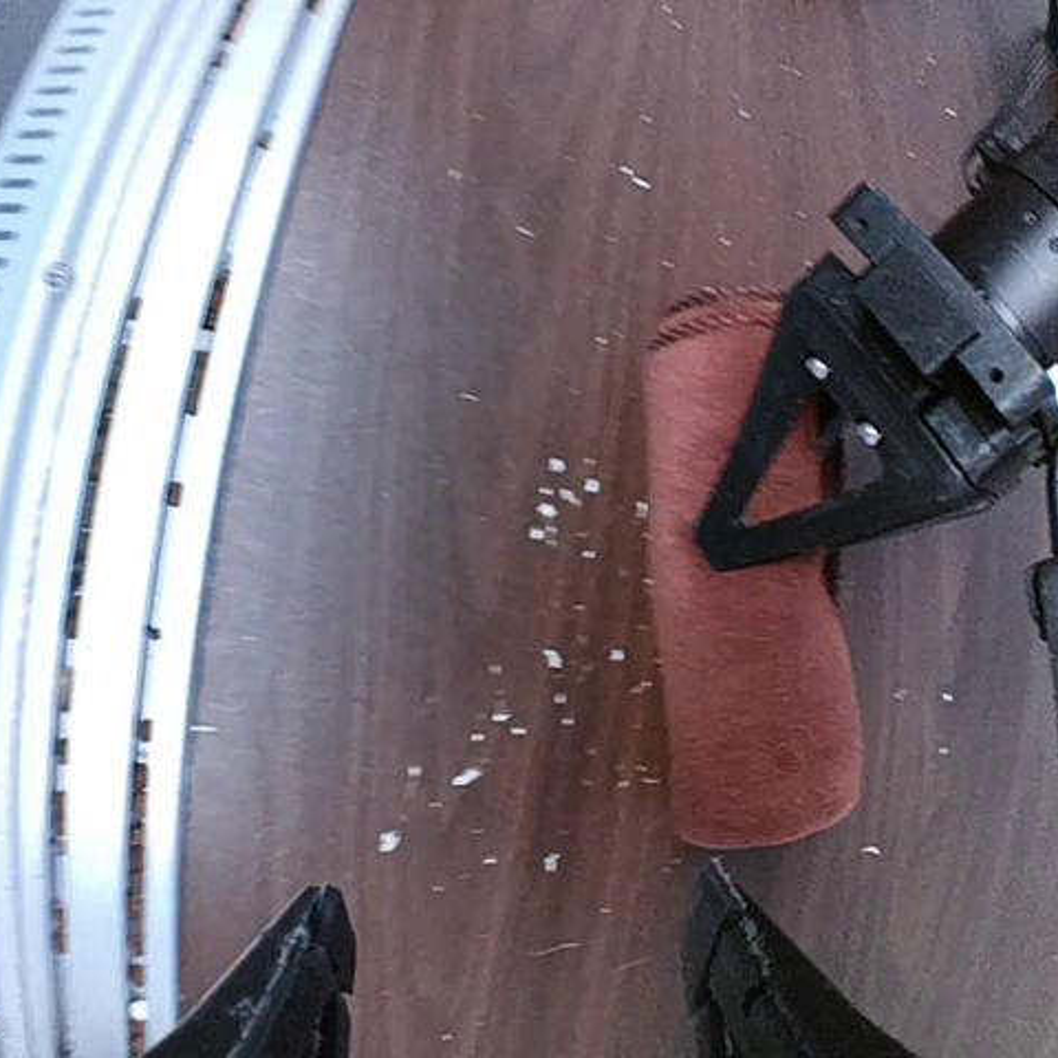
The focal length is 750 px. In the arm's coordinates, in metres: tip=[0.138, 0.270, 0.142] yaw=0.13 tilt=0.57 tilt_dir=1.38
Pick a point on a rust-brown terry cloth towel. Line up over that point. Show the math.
Rust-brown terry cloth towel: at (759, 688)
Going straight down, the gripper lands at: (434, 755)
Offset right in the picture ≈ 0.082 m
Offset up in the picture ≈ 0.021 m
Picture right, in the arm's axes = (cos(yaw), sin(yaw)) = (cos(0.13), sin(0.13)) = (0.992, 0.130)
Picture up, in the arm's axes = (-sin(yaw), cos(yaw)) = (-0.130, 0.992)
Move = offset right × picture right + offset up × picture up = 0.082 × (0.992, 0.130) + 0.021 × (-0.130, 0.992) = (0.079, 0.031) m
New position = tip + move = (0.138, 0.270) + (0.079, 0.031) = (0.217, 0.301) m
Length of the move = √(0.079² + 0.031²) = 0.085 m
Lined up already (within 0.02 m)? 0.085 ≥ 0.02, so no
